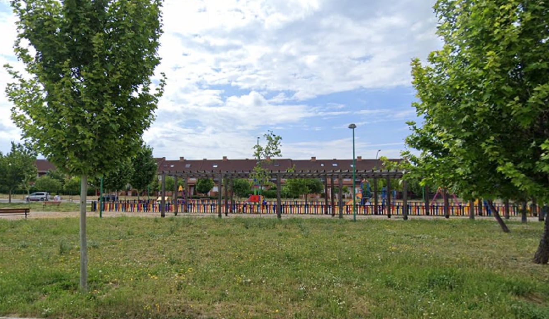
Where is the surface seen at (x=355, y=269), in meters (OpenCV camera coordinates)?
(1.90, 2.53, 7.69)

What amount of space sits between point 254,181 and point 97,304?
78.0ft

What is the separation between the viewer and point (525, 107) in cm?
453

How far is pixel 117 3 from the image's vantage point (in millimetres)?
6216

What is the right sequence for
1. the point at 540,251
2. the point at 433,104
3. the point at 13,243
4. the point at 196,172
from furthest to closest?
the point at 196,172
the point at 13,243
the point at 540,251
the point at 433,104

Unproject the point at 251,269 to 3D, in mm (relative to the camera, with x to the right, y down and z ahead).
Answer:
(-469, 2519, 7960)

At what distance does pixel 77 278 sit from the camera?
7.44 m

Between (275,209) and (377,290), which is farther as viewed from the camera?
(275,209)

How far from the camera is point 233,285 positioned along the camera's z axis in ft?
22.0

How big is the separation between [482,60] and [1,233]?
1734cm

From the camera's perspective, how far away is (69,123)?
583cm

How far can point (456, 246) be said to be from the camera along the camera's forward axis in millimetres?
10740

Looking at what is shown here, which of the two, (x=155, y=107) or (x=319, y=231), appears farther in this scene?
(x=319, y=231)

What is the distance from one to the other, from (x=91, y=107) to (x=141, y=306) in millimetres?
3215

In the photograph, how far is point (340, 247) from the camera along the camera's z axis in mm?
10668

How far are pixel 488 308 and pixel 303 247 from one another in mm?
6217

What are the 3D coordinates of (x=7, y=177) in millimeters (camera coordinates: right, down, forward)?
(-27901, 2089, 41284)

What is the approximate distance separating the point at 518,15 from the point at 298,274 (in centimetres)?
607

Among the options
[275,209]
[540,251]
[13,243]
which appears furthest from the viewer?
[275,209]

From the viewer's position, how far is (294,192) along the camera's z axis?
43.8 m

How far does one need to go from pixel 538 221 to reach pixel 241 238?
17591 mm

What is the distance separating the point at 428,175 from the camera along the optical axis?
5.92 metres

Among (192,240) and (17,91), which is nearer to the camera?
(17,91)
